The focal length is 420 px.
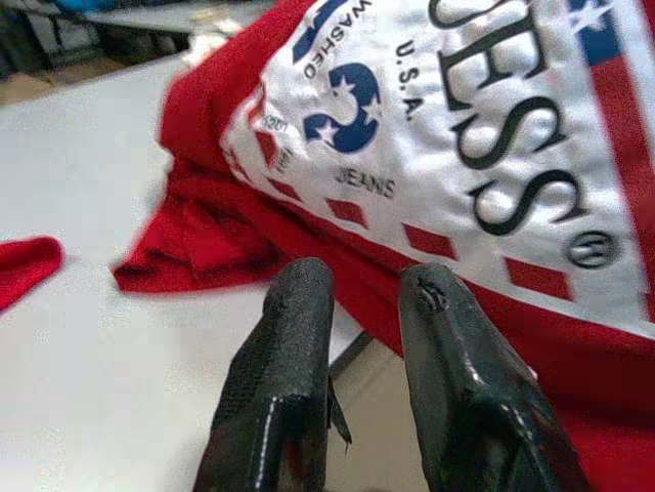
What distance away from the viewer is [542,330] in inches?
6.30

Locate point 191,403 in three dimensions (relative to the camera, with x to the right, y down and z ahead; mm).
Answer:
(-71, 79, 211)

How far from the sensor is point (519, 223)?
0.151 metres

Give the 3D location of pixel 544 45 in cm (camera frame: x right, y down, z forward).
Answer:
(7.2, -6.8, 13.9)

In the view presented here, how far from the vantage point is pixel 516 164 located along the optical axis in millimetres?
149

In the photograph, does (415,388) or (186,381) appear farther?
(186,381)

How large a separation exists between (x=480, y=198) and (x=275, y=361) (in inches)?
4.74

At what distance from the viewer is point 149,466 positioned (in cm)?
18.7

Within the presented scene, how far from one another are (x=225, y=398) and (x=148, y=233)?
0.902 ft

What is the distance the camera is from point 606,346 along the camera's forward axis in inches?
5.83

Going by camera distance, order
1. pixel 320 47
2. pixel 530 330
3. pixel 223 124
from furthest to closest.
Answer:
pixel 223 124 → pixel 320 47 → pixel 530 330

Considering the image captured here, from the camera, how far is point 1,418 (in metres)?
0.210

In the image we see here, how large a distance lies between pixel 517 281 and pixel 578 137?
0.182 feet

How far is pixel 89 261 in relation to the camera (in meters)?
0.302

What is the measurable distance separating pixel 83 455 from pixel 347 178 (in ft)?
0.586

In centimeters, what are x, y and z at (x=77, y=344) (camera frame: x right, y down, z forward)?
(-15.0, 5.7, 24.4)

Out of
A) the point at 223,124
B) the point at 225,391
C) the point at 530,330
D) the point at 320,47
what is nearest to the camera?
the point at 225,391

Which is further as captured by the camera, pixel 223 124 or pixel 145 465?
pixel 223 124

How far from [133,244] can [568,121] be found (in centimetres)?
27.7

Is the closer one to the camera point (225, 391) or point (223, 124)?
point (225, 391)

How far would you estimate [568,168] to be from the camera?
0.140 m

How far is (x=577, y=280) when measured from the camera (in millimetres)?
147

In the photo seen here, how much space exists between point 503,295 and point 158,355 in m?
0.185
